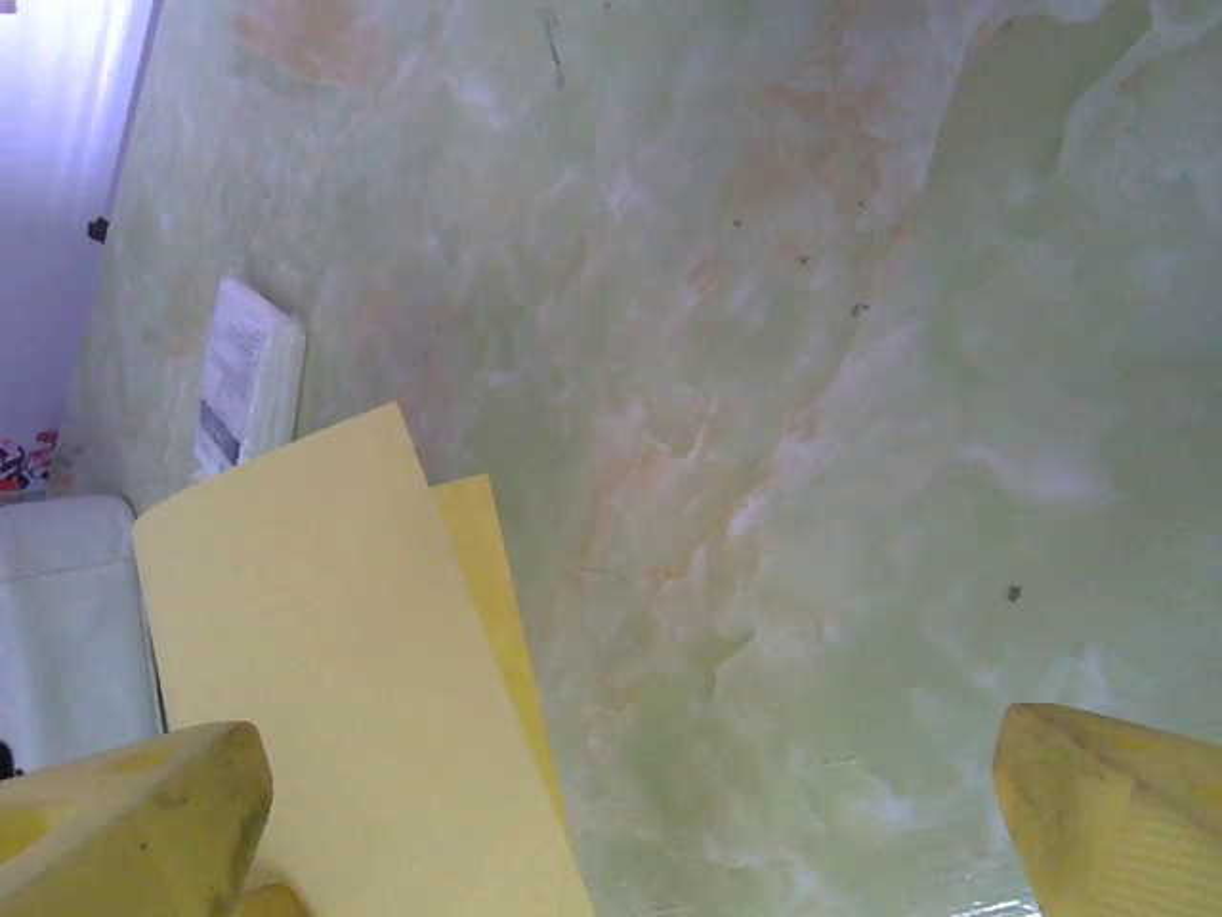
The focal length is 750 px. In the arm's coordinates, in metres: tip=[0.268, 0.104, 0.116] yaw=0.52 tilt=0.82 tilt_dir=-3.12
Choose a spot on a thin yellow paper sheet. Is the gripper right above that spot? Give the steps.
Thin yellow paper sheet: pixel (312, 612)
Spot straight below the gripper: (942, 588)
Error right in the image ≈ -0.114 m
Error up in the image ≈ -0.004 m
Image right, in the arm's axes = (cos(yaw), sin(yaw)) = (cos(0.52), sin(0.52)) = (0.868, 0.497)
Image up, in the arm's axes = (-sin(yaw), cos(yaw)) = (-0.497, 0.868)
Move = error right × image right + error up × image up = -0.114 × (0.868, 0.497) + (-0.004) × (-0.497, 0.868) = (-0.097, -0.060) m
New position = tip + move = (0.268, 0.104) + (-0.097, -0.060) = (0.171, 0.044) m
Length of the move = √((-0.097)² + (-0.060)²) = 0.114 m
Lined up (within 0.02 m)? 0.114 ≥ 0.02, so no
